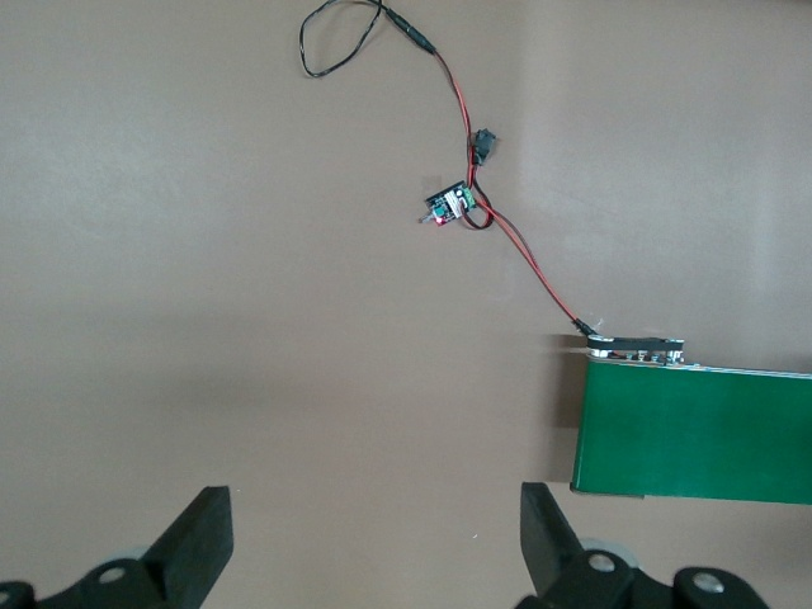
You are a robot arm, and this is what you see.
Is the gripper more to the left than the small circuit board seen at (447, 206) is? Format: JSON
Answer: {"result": true}
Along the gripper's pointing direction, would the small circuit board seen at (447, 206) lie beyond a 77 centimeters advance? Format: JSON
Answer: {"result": false}
